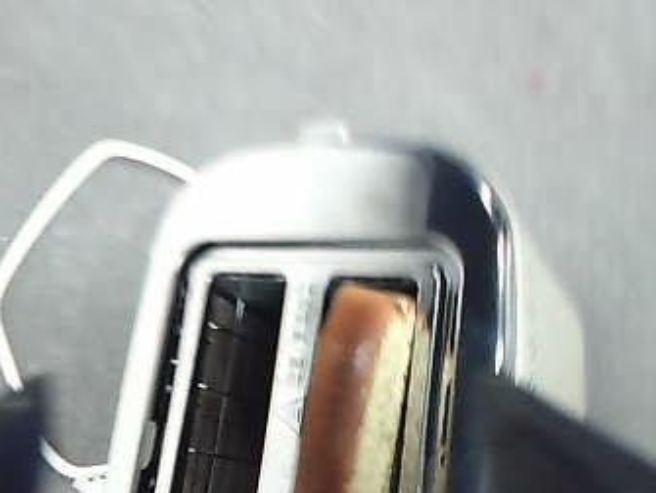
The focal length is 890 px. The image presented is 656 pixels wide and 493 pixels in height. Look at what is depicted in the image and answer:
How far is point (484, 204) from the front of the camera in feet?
1.04

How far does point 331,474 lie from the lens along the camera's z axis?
27.5 cm

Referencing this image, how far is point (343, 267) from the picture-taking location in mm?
335

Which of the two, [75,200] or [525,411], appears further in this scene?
[75,200]

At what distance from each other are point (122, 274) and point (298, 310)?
0.29 m

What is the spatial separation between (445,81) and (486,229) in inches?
9.77

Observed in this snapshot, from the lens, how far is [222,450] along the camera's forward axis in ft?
1.21

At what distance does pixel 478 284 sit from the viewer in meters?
0.31

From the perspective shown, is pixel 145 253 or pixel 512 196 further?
pixel 145 253

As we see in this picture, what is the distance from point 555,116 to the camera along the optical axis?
510 millimetres

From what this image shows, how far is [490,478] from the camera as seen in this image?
12.7 cm

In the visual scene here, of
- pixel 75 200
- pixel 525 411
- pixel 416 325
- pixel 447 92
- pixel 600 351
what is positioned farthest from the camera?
pixel 75 200

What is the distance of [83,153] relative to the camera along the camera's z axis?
0.64m

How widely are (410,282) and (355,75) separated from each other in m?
0.27

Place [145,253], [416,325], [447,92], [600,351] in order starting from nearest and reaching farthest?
[416,325] → [600,351] → [447,92] → [145,253]

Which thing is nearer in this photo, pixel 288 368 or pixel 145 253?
pixel 288 368

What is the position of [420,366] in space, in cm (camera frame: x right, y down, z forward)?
(3.1, 4.1, 30.9)

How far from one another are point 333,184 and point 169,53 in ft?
1.11

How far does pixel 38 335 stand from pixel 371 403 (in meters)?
0.39

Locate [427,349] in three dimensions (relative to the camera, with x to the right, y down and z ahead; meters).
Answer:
(0.034, 0.035, 0.310)

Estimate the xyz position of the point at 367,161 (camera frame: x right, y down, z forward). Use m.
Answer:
(0.015, -0.033, 0.341)

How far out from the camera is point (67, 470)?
0.56 meters

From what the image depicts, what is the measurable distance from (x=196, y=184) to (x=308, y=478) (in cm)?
14.7
